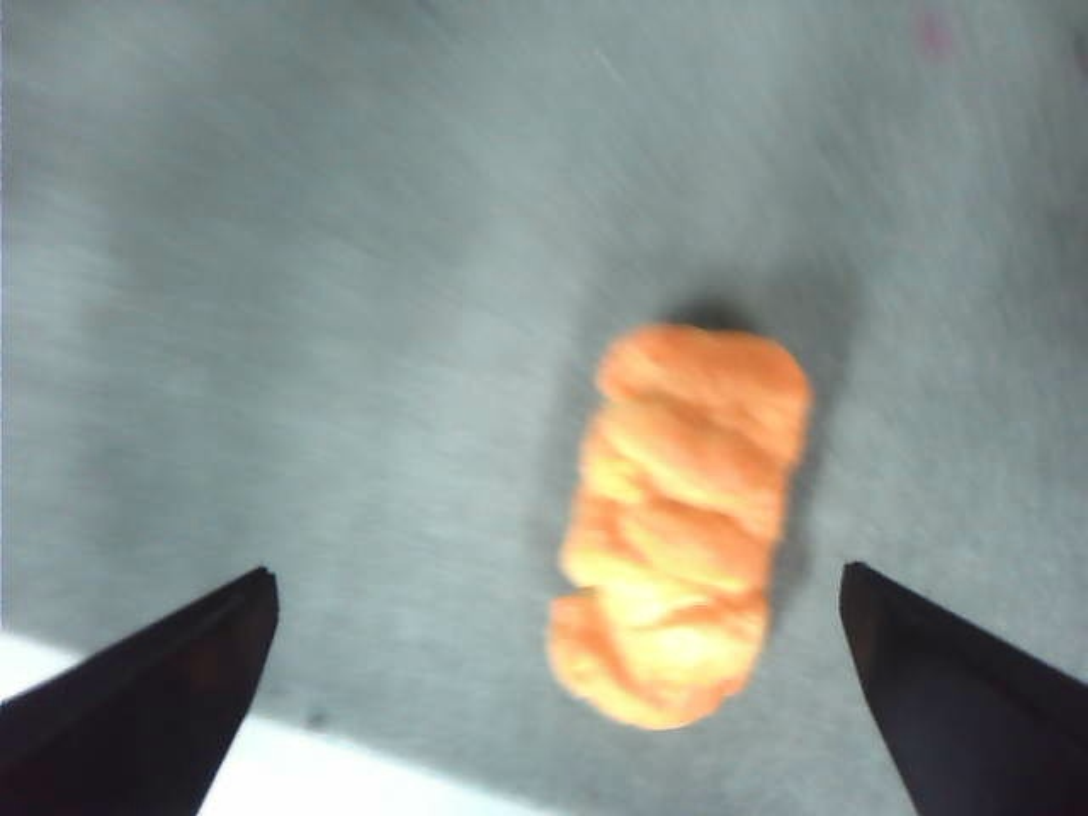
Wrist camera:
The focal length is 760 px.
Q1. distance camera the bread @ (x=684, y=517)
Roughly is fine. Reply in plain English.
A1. The distance from the camera to the bread @ (x=684, y=517) is 8 inches.

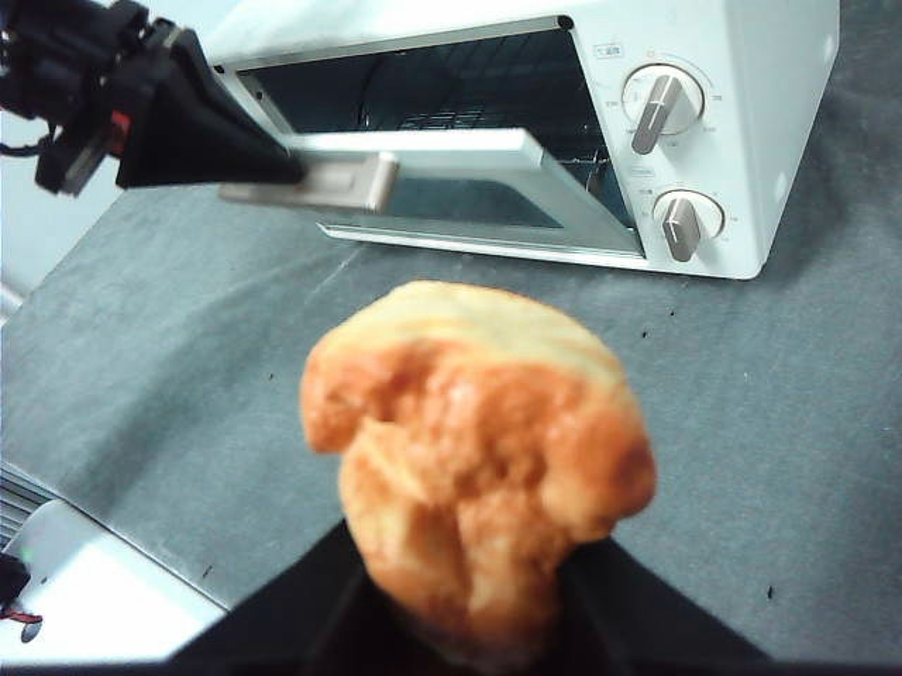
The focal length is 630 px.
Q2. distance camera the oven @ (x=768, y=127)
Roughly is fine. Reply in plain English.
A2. The distance from the camera to the oven @ (x=768, y=127) is 12 inches.

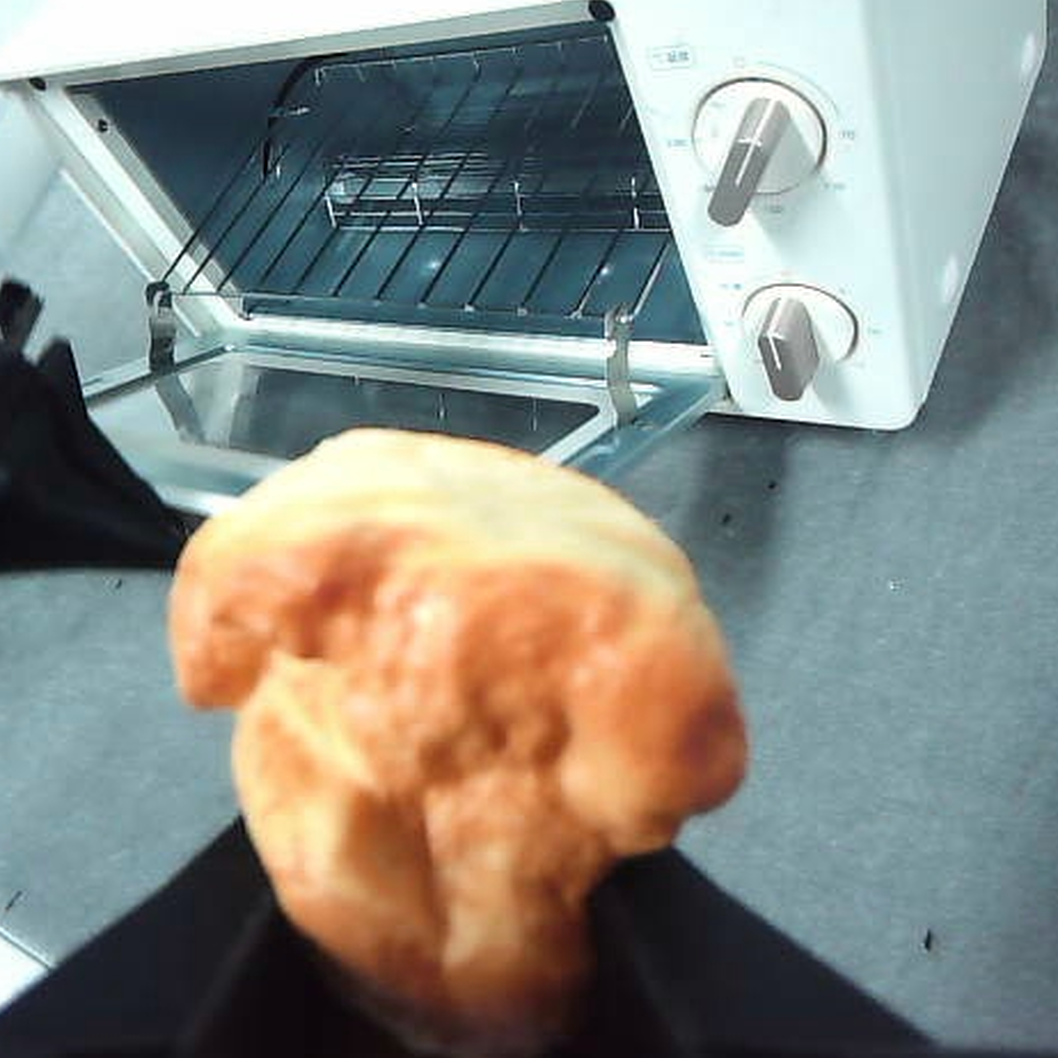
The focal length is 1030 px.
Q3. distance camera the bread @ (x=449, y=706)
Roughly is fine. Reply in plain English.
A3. The distance from the camera to the bread @ (x=449, y=706) is 3 inches.

